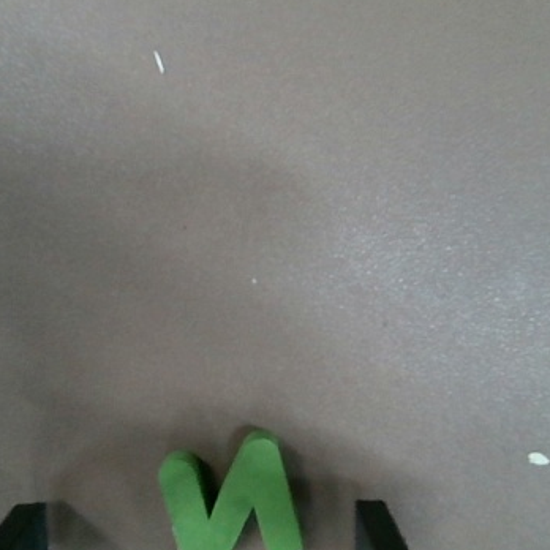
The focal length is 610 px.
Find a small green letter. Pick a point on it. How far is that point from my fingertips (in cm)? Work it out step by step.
Where the fingertips would meet: pixel (200, 520), depth ≈ 16.4 cm
Small green letter: pixel (256, 485), depth ≈ 14.4 cm
Forward = object depth - fingertip depth = 14.4 - 16.4 = -2.0 cm
Right of the fingertips ≈ 1.5 cm
Down from the fingertips ≈ -1.5 cm
Total distance = sqrt(forward^2 + right^2 + down^2) = sqrt((-2.0)^2 + 1.5^2 + (-1.5)^2) = 2.9 cm
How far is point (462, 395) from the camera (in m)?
0.150
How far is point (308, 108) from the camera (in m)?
0.143
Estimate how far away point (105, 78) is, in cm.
14.2
